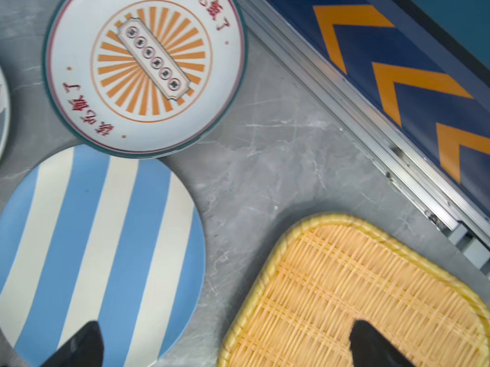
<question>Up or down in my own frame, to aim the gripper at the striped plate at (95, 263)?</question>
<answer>Down</answer>
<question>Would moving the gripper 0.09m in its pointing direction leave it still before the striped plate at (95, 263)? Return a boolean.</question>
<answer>True</answer>
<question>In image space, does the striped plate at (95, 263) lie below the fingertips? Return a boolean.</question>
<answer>False</answer>
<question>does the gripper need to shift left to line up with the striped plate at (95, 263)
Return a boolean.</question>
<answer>True</answer>
